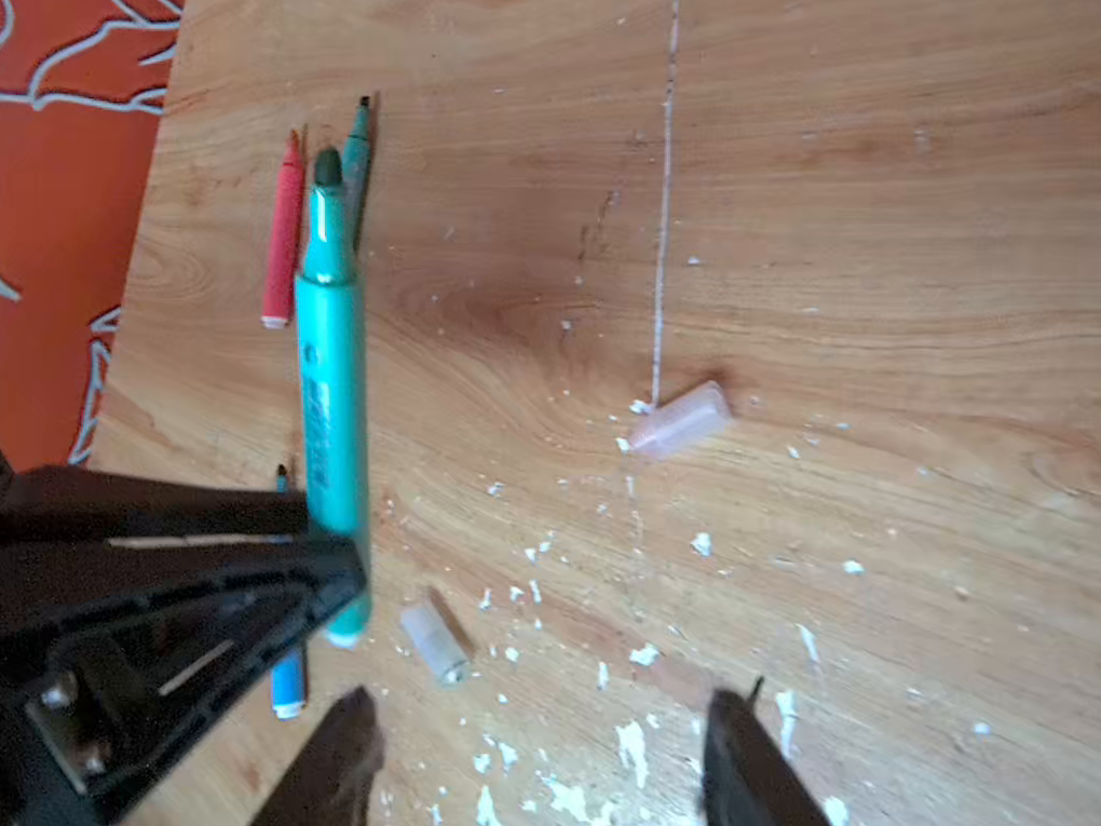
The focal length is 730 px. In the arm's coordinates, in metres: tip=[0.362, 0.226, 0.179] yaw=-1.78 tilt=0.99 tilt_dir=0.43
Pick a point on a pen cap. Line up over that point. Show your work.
Pen cap: at (693, 415)
Where the gripper would land: (901, 617)
Error right in the image ≈ -0.058 m
Error up in the image ≈ 0.059 m
Image right, in the arm's axes = (cos(yaw), sin(yaw)) = (cos(-1.78), sin(-1.78)) = (-0.208, -0.978)
Image up, in the arm's axes = (-sin(yaw), cos(yaw)) = (0.978, -0.208)
Move = error right × image right + error up × image up = -0.058 × (-0.208, -0.978) + 0.059 × (0.978, -0.208) = (0.070, 0.044) m
New position = tip + move = (0.362, 0.226) + (0.070, 0.044) = (0.432, 0.270) m
Distance to move = √(0.070² + 0.044²) = 0.083 m
Lined up already (within 0.02 m)? 0.083 ≥ 0.02, so no
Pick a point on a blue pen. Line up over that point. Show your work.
Blue pen: at (290, 699)
Where the gripper would land: (901, 617)
Error right in the image ≈ -0.300 m
Error up in the image ≈ -0.055 m
Image right, in the arm's axes = (cos(yaw), sin(yaw)) = (cos(-1.78), sin(-1.78)) = (-0.208, -0.978)
Image up, in the arm's axes = (-sin(yaw), cos(yaw)) = (0.978, -0.208)
Move = error right × image right + error up × image up = -0.300 × (-0.208, -0.978) + (-0.055) × (0.978, -0.208) = (0.009, 0.305) m
New position = tip + move = (0.362, 0.226) + (0.009, 0.305) = (0.371, 0.531) m
Distance to move = √(0.009² + 0.305²) = 0.305 m
Lined up already (within 0.02 m)? 0.305 ≥ 0.02, so no
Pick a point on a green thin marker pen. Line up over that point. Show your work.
Green thin marker pen: at (326, 285)
Where the gripper would land: (901, 617)
Error right in the image ≈ -0.069 m
Error up in the image ≈ 0.073 m
Image right, in the arm's axes = (cos(yaw), sin(yaw)) = (cos(-1.78), sin(-1.78)) = (-0.208, -0.978)
Image up, in the arm's axes = (-sin(yaw), cos(yaw)) = (0.978, -0.208)
Move = error right × image right + error up × image up = -0.069 × (-0.208, -0.978) + 0.073 × (0.978, -0.208) = (0.086, 0.052) m
New position = tip + move = (0.362, 0.226) + (0.086, 0.052) = (0.448, 0.278) m
Distance to move = √(0.086² + 0.052²) = 0.100 m
Lined up already (within 0.02 m)? 0.100 ≥ 0.02, so no
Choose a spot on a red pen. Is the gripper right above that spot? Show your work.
Red pen: at (283, 221)
Where the gripper would land: (901, 617)
Error right in the image ≈ -0.336 m
Error up in the image ≈ 0.203 m
Image right, in the arm's axes = (cos(yaw), sin(yaw)) = (cos(-1.78), sin(-1.78)) = (-0.208, -0.978)
Image up, in the arm's axes = (-sin(yaw), cos(yaw)) = (0.978, -0.208)
Move = error right × image right + error up × image up = -0.336 × (-0.208, -0.978) + 0.203 × (0.978, -0.208) = (0.268, 0.286) m
New position = tip + move = (0.362, 0.226) + (0.268, 0.286) = (0.630, 0.512) m
Distance to move = √(0.268² + 0.286²) = 0.392 m
Lined up (within 0.02 m)? 0.392 ≥ 0.02, so no
